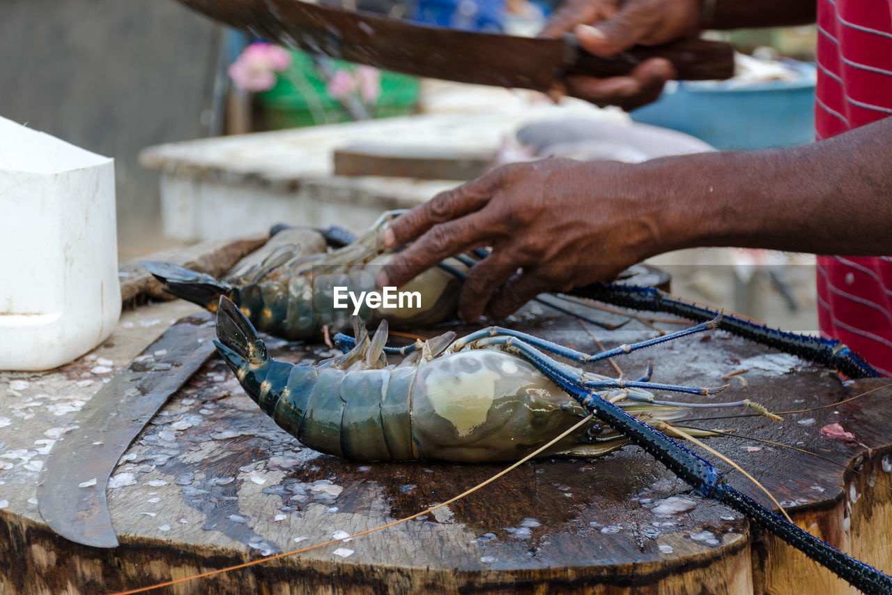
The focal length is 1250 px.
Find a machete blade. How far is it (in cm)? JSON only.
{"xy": [116, 430], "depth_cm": 88.4}
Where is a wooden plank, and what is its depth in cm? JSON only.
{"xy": [410, 161], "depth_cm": 172.7}
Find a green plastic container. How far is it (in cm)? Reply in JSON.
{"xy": [320, 107], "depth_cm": 272.7}
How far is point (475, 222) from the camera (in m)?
0.99
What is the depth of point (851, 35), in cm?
102.7
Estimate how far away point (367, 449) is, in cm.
85.6
